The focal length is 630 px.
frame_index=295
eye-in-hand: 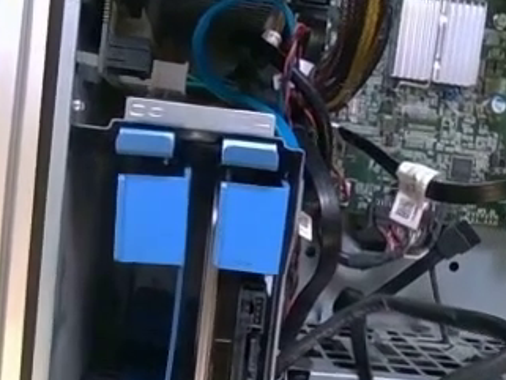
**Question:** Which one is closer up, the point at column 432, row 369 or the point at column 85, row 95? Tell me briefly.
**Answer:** The nearer one is the point at column 85, row 95.

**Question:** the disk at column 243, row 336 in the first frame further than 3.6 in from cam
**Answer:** yes

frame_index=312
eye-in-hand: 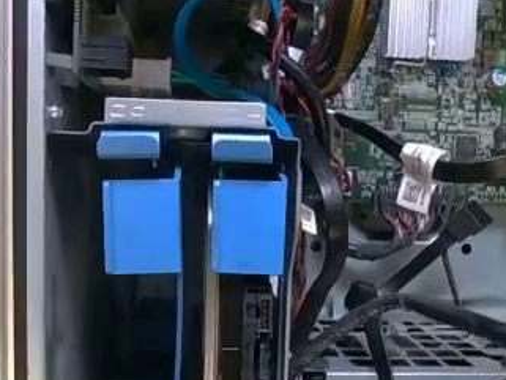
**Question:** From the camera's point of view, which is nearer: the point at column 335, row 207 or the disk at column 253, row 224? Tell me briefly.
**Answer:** It looks like the disk at column 253, row 224 is nearer.

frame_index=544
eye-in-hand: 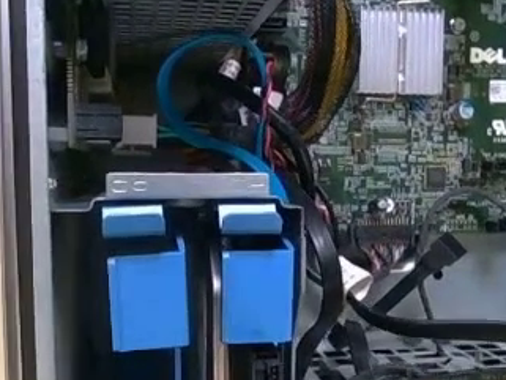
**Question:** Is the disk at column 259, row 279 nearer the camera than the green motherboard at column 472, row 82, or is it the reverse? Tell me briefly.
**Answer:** The disk, by the look of it.

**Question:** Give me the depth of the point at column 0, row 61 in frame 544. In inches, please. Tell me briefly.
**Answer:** Maybe 11.9 in.

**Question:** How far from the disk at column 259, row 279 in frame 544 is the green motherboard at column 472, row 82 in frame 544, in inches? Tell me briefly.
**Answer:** Roughly 8.2 in.

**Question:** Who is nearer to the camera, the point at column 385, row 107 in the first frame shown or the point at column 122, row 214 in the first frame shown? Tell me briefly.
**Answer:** That would be the point at column 122, row 214 in the first frame shown.

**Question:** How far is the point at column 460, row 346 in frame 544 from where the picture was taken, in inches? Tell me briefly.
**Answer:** Estimated at 12.7 in.

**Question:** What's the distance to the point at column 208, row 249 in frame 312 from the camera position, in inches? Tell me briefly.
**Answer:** I'd say 6.9 in.

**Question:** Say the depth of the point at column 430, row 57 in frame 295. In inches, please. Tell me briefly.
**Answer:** Estimated at 12.6 in.

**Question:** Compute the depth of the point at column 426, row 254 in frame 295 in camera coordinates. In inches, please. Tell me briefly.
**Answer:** Approximately 12.3 in.

